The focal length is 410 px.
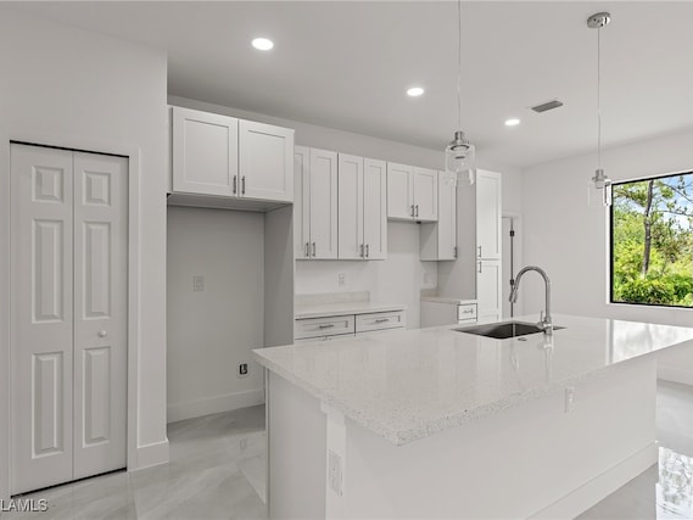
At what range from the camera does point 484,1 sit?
2.19 meters

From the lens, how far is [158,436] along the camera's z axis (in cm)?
267

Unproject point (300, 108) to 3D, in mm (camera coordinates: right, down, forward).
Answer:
(-418, -1368, 3695)

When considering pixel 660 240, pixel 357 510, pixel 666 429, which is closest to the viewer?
pixel 357 510

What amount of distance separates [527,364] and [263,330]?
8.75 ft

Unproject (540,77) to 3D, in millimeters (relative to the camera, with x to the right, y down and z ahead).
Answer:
(1474, -1390, 3073)

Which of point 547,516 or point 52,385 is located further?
point 52,385

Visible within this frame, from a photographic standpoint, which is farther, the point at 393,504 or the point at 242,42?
the point at 242,42

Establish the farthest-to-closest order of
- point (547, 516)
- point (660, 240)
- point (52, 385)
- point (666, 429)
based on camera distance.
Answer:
point (660, 240) > point (666, 429) > point (52, 385) > point (547, 516)

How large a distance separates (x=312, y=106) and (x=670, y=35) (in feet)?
8.47

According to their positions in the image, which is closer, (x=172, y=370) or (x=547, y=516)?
(x=547, y=516)

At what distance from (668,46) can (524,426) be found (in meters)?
2.62

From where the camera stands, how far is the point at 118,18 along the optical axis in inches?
93.5

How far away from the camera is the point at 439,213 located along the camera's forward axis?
4.56 meters

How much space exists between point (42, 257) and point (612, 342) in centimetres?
318

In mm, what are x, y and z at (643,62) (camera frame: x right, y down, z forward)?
(2092, -1388, 2831)

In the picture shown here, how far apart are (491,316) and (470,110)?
229cm

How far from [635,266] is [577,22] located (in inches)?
141

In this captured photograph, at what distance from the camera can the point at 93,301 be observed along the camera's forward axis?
8.25ft

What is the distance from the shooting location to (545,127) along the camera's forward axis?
4.22 m

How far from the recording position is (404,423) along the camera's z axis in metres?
1.10

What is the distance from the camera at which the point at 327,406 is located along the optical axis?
4.55 feet

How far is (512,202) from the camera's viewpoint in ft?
19.2
